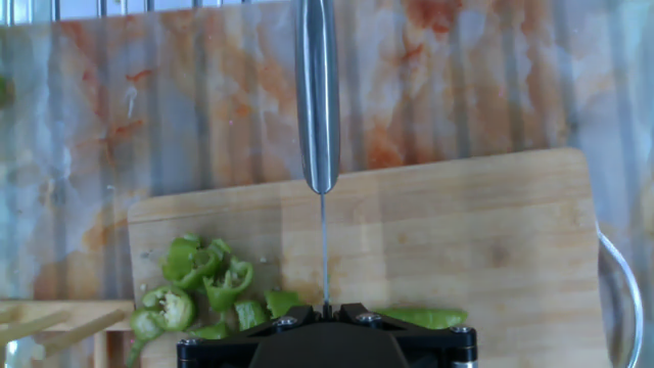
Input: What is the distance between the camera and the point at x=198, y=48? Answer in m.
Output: Maybe 0.371 m.
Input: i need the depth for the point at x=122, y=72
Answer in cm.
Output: It's roughly 37.4 cm from the lens.
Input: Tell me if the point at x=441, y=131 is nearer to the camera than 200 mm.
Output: no
